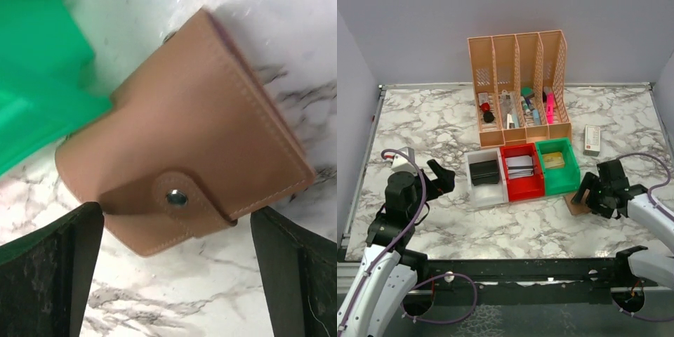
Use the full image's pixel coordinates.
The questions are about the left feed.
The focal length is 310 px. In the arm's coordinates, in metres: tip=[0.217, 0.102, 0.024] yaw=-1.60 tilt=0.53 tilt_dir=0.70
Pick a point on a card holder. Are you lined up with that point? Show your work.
Card holder: pixel (196, 133)
Going straight down, the gripper lands at: (175, 208)
Gap right in the image ≈ 0.015 m
Gap up in the image ≈ 0.044 m
Image right, in the arm's axes = (cos(yaw), sin(yaw)) = (cos(-1.60), sin(-1.60)) = (-0.029, -1.000)
Image up, in the arm's axes = (-sin(yaw), cos(yaw)) = (1.000, -0.029)
Move = gap right · image right + gap up · image up = 0.015 · (-0.029, -1.000) + 0.044 · (1.000, -0.029) = (0.044, -0.016) m
Goal = tip + move = (0.217, 0.102) + (0.044, -0.016) = (0.261, 0.086) m
Distance to move = √(0.044² + (-0.016)²) = 0.047 m
Lined up (within 0.02 m)? 0.047 ≥ 0.02, so no
